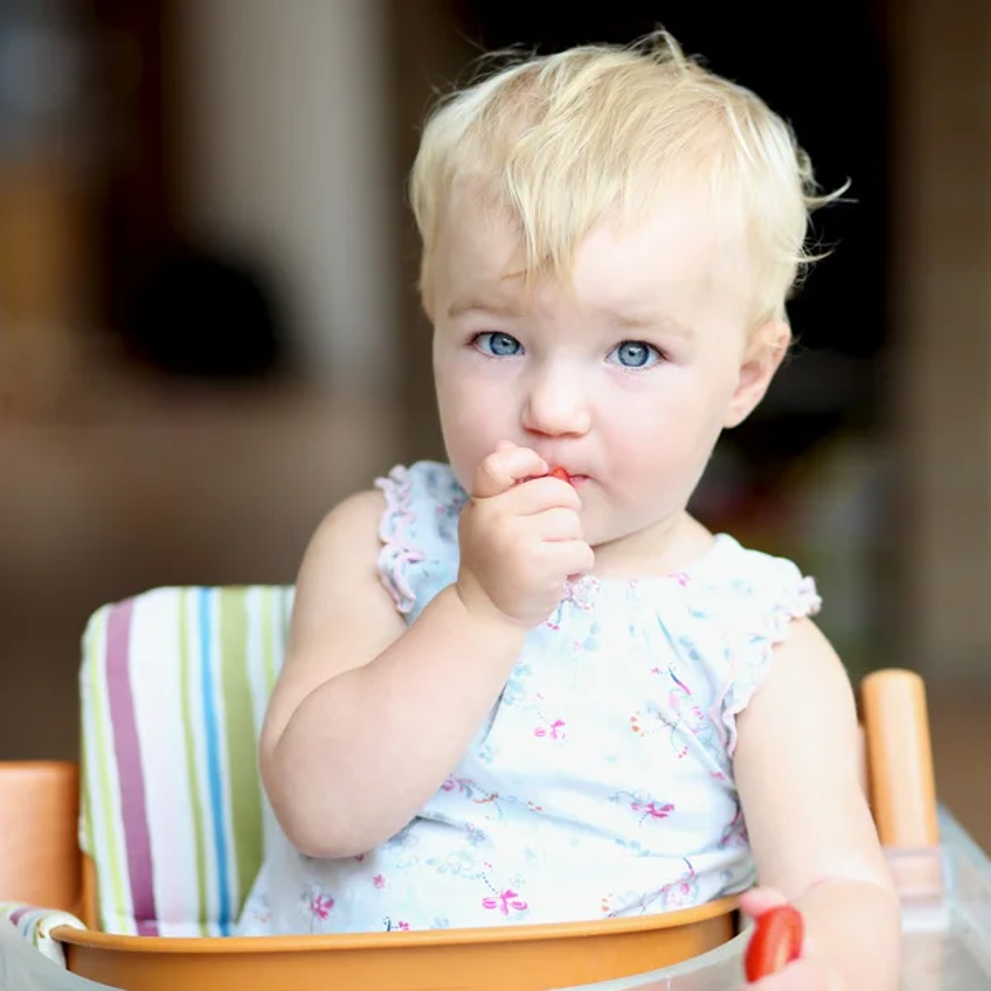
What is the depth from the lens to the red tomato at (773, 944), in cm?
79.2
